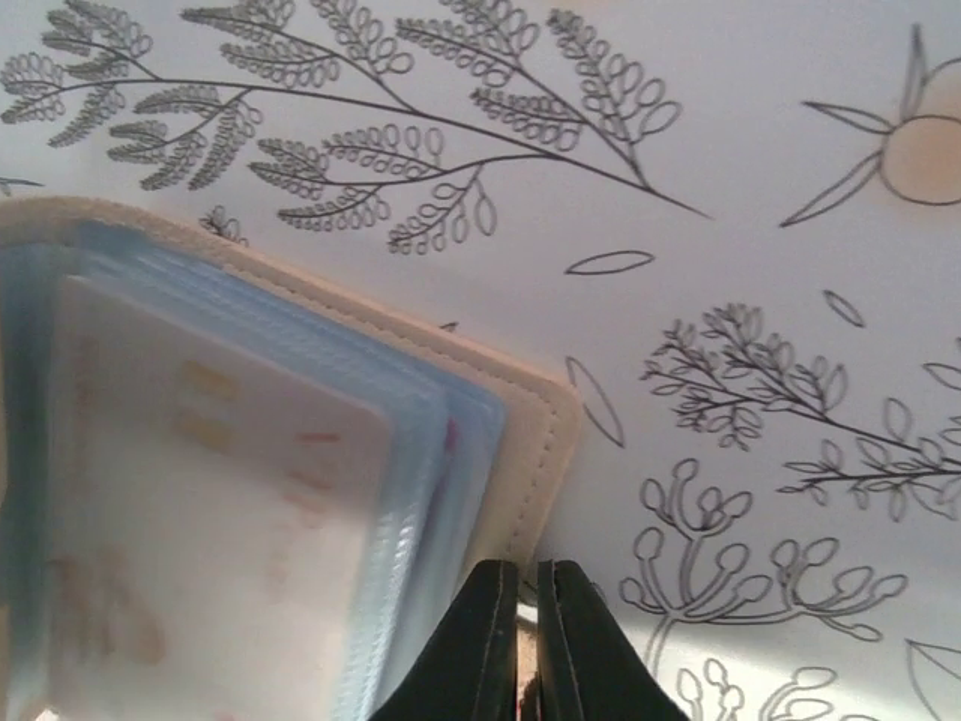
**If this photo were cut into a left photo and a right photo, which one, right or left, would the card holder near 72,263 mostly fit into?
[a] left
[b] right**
a

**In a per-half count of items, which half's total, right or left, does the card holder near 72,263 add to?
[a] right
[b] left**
b

